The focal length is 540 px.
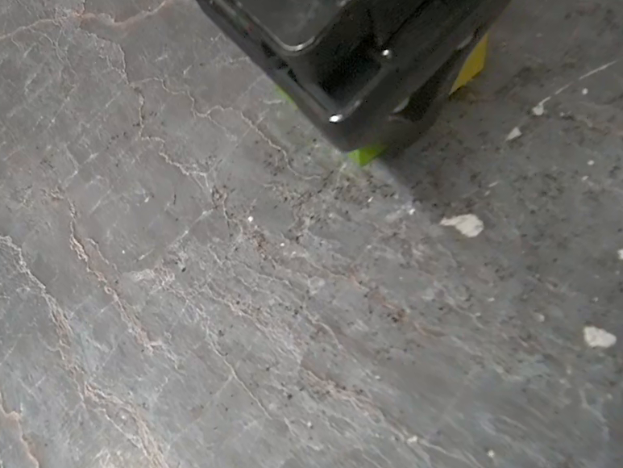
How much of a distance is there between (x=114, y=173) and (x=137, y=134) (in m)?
0.022

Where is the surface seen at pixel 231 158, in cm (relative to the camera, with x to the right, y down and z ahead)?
(-3.7, -3.0, 24.2)

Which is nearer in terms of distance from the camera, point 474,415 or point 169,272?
point 474,415

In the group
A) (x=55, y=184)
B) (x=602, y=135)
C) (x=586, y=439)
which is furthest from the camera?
(x=55, y=184)

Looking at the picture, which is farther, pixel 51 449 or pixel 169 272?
pixel 169 272

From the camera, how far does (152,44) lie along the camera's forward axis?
295 millimetres

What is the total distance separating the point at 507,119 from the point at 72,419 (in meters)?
0.192

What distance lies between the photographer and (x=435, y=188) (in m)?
0.213

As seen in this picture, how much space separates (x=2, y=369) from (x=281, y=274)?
0.411 ft

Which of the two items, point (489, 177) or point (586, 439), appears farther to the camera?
point (489, 177)

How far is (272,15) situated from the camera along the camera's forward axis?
13.5cm

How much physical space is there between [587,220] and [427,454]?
3.45 inches

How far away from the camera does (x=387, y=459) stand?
165 mm

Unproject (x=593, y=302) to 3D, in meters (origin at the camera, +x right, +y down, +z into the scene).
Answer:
(0.081, 0.021, 0.182)

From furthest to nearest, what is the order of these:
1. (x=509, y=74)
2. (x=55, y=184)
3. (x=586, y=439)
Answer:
(x=55, y=184), (x=509, y=74), (x=586, y=439)

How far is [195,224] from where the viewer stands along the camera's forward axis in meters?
0.226

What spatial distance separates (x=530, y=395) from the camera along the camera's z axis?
16.9 cm

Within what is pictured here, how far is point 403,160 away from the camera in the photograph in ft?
0.730

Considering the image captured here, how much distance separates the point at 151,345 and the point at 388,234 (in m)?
0.096

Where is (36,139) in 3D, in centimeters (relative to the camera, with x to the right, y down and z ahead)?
(-14.8, -4.8, 27.8)

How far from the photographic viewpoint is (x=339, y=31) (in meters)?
0.135

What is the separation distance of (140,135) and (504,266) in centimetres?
16.9

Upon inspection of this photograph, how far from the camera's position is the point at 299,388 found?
0.593 ft
